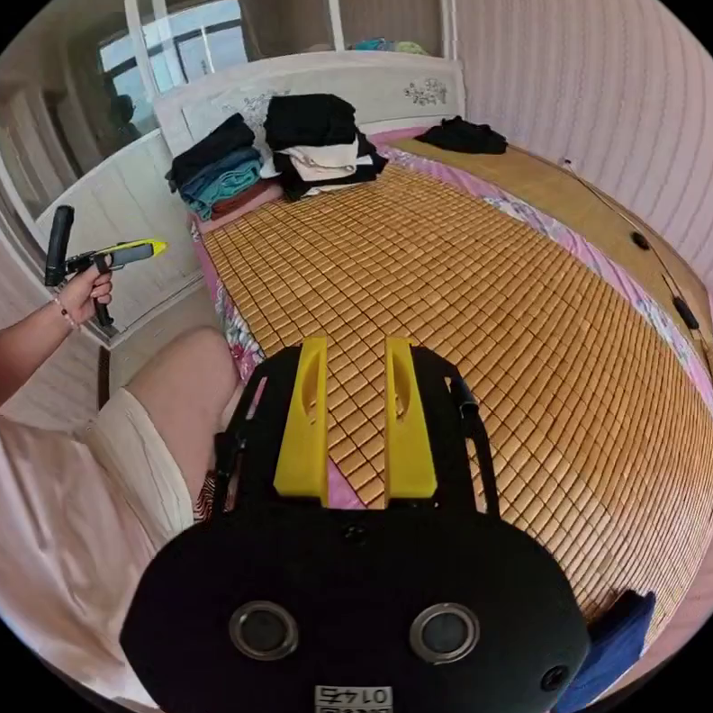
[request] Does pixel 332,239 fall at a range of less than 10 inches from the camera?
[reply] No
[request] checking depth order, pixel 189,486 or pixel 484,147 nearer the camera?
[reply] Pixel 189,486
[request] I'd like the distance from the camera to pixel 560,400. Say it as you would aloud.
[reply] Fourteen inches
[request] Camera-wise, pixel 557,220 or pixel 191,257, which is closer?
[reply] Pixel 557,220
